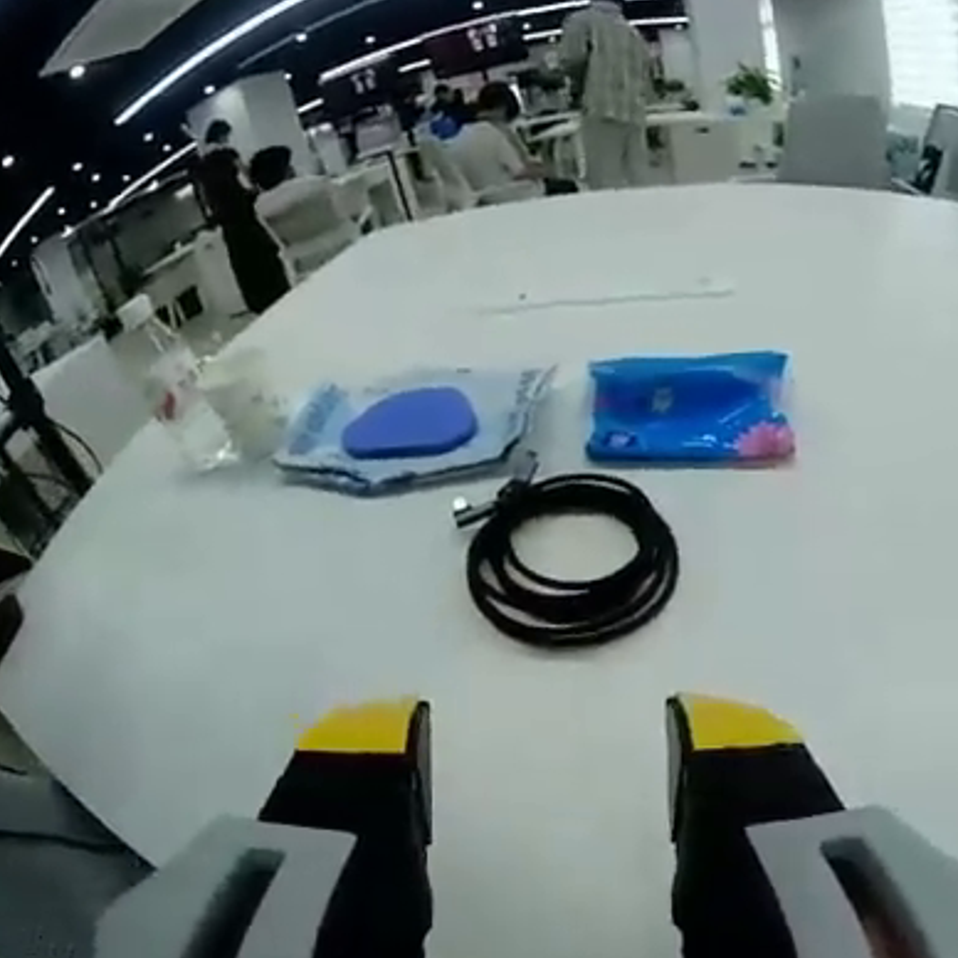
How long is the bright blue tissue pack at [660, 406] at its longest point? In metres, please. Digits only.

0.123

